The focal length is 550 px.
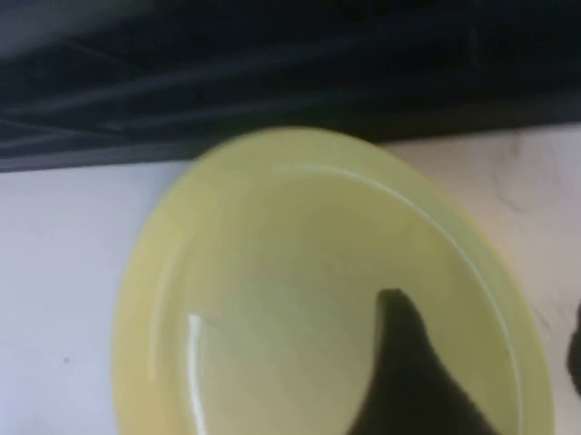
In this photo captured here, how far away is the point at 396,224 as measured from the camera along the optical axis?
20.2 centimetres

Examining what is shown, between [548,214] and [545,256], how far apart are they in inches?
0.53

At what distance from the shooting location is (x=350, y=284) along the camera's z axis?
21.2 cm

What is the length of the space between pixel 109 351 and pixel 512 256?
21.2 cm

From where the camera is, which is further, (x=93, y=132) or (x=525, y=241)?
(x=93, y=132)

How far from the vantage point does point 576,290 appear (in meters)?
0.170

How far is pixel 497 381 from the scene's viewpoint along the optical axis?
0.594 feet

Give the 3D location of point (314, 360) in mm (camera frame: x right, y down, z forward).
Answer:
(13, 55, 221)

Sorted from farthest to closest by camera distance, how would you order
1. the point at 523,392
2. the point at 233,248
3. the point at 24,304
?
the point at 24,304 → the point at 233,248 → the point at 523,392

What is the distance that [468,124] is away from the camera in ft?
0.587

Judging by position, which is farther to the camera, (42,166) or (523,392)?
(42,166)

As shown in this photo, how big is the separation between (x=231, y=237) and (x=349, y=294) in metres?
0.064

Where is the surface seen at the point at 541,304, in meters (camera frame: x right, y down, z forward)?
(0.082, 0.026, 0.176)

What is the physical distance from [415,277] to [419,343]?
11.1cm

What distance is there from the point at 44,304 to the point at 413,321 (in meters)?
0.288

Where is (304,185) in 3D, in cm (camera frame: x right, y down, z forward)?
(0.9, -1.6, 22.3)

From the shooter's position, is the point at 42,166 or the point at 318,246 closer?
the point at 318,246

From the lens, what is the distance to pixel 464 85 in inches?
6.53

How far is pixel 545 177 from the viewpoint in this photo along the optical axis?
0.575 feet

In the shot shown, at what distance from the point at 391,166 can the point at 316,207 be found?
0.037 metres

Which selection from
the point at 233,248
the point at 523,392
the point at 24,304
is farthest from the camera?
the point at 24,304

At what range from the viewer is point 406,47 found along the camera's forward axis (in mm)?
169

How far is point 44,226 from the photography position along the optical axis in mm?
335
